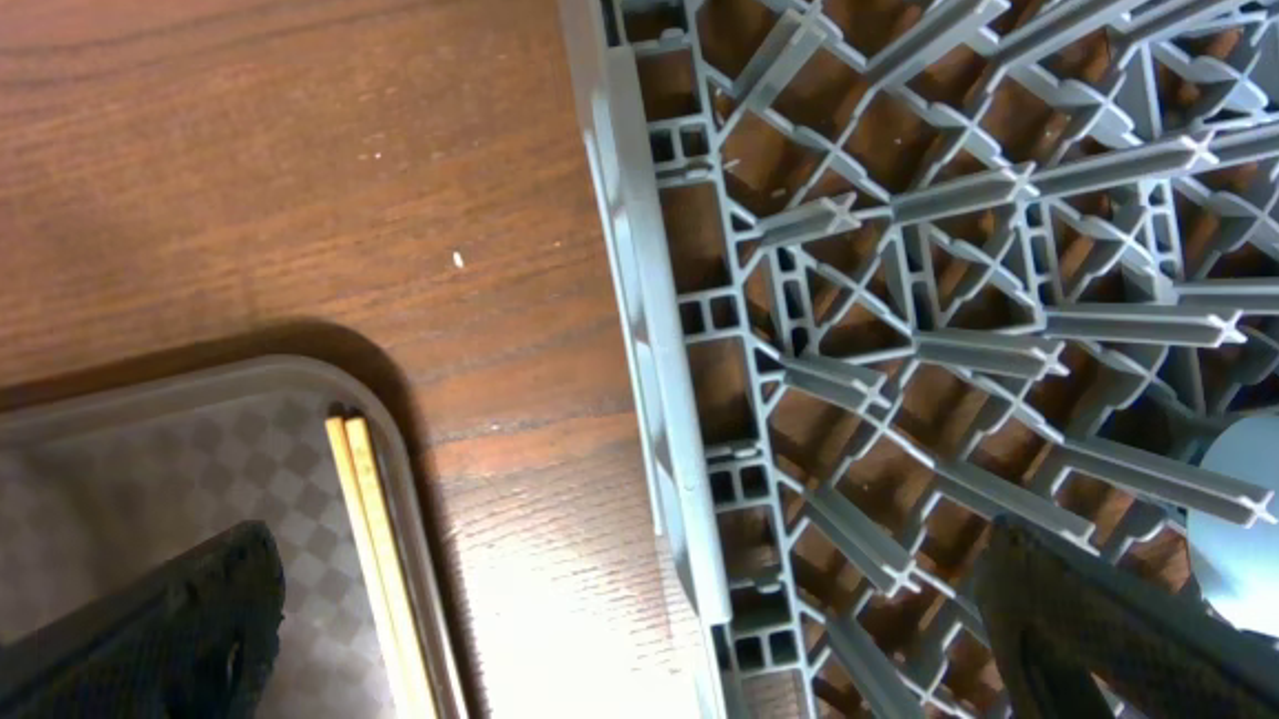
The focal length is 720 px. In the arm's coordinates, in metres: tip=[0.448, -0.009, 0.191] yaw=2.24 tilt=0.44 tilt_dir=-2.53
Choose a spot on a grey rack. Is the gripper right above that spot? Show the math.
Grey rack: pixel (1129, 231)
Spot straight below the gripper: (601, 410)
Error right in the picture ≈ 0.203 m
Error up in the picture ≈ 0.071 m
Picture right, in the arm's axes = (cos(yaw), sin(yaw)) = (cos(2.24), sin(2.24)) = (-0.620, 0.784)
Picture up, in the arm's axes = (-sin(yaw), cos(yaw)) = (-0.784, -0.620)
Move = error right × picture right + error up × picture up = 0.203 × (-0.620, 0.784) + 0.071 × (-0.784, -0.620) = (-0.182, 0.115) m
Goal = tip + move = (0.448, -0.009) + (-0.182, 0.115) = (0.266, 0.106) m
Distance to move = √((-0.182)² + 0.115²) = 0.215 m
Lined up (within 0.02 m)? 0.215 ≥ 0.02, so no
